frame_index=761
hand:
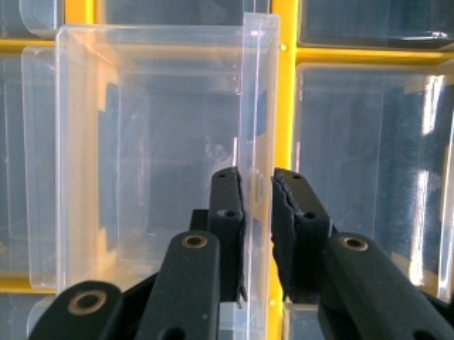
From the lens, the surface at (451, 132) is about 5.8in away.
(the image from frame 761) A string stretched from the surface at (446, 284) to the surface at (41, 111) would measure 8.2in.
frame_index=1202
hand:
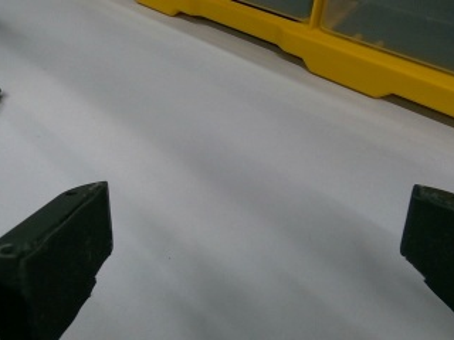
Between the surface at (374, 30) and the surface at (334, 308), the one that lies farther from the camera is the surface at (374, 30).
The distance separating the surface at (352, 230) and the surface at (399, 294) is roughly 1.2in.
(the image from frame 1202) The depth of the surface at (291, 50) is 8.7in.
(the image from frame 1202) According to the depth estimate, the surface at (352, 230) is 5.6in from the camera.
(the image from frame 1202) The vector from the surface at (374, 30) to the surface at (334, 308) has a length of 6.4in.
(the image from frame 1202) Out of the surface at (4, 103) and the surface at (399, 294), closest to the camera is the surface at (399, 294).
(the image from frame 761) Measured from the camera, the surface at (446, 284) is 6.0in away.
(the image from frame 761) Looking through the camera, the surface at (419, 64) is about 5.9in away.
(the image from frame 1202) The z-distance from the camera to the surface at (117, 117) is 7.6in.
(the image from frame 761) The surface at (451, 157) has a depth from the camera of 5.8in.
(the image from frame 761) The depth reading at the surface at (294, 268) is 3.1in.
